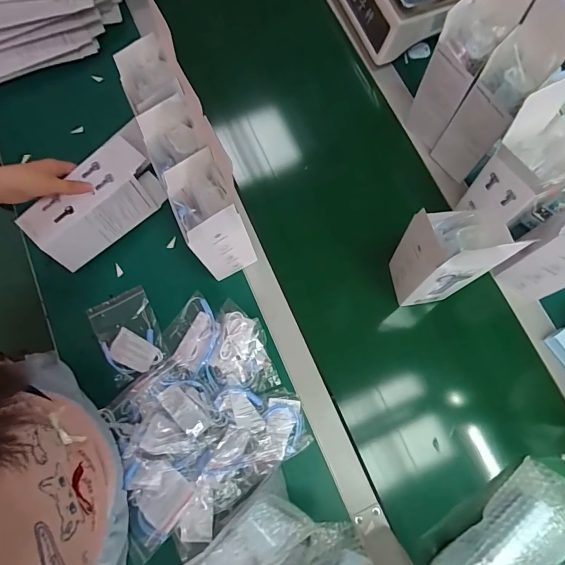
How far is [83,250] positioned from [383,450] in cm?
110.6

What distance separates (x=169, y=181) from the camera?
0.452 meters

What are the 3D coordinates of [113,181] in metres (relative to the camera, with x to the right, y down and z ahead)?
(-0.241, -0.143, 0.575)

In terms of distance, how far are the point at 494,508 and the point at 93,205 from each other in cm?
67.9

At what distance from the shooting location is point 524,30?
458mm

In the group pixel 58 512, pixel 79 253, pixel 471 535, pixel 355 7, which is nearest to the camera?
pixel 58 512

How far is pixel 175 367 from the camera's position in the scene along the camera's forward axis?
556 millimetres

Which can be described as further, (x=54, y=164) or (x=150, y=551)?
(x=54, y=164)

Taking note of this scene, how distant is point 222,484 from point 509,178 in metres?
0.524

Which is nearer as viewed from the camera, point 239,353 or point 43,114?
point 239,353

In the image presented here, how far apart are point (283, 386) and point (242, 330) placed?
9.9 centimetres

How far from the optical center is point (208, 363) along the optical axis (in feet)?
1.829

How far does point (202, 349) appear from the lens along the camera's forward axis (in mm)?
562

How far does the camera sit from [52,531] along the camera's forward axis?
0.233m

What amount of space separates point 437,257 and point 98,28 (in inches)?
27.98

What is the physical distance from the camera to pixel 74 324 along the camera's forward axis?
0.694 m

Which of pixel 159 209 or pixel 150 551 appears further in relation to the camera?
pixel 159 209

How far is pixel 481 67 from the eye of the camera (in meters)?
0.478

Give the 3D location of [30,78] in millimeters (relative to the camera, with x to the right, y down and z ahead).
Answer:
(-436, -352, 714)

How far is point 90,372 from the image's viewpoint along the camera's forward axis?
0.671 meters

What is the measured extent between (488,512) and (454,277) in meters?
0.306

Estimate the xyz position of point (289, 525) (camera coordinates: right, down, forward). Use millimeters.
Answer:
(9, 286, 440)

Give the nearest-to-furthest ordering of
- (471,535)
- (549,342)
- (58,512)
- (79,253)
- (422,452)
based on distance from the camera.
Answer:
(58,512), (471,535), (549,342), (79,253), (422,452)
